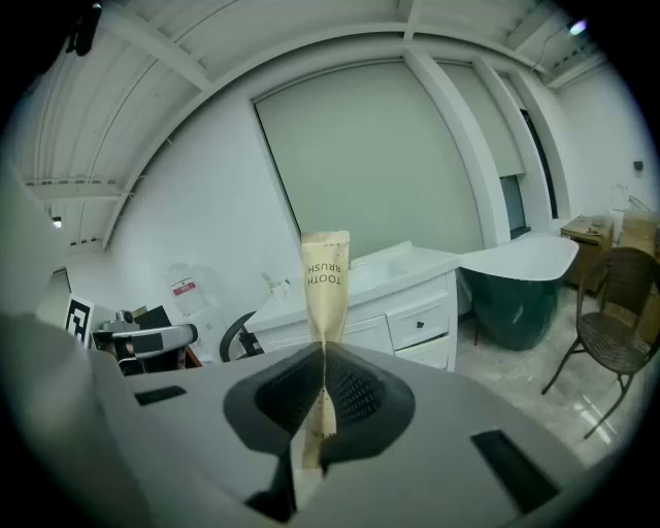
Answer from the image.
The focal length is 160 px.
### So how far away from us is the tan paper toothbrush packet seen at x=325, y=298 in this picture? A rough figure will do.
5 inches or so.

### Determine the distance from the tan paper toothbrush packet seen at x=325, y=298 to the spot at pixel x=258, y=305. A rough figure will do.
About 50 inches apart.

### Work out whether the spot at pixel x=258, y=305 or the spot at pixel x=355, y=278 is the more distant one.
The spot at pixel x=258, y=305, I'd say.

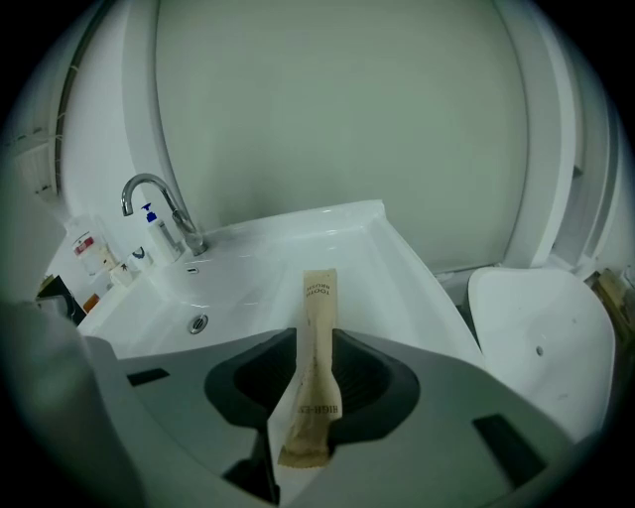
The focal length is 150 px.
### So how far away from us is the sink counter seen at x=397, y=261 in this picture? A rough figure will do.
8 inches or so.

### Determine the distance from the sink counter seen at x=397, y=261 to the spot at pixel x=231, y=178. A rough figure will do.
About 22 inches apart.

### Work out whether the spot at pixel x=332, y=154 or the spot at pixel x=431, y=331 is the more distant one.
The spot at pixel x=332, y=154, I'd say.

